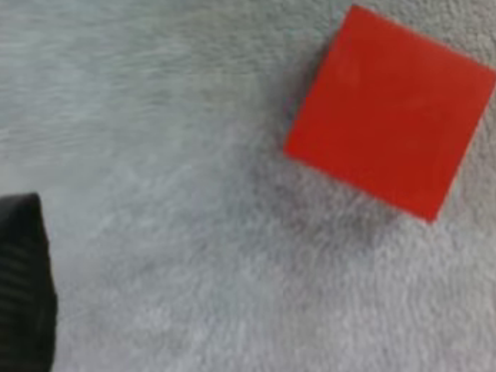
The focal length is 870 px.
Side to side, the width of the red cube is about 3.9cm.
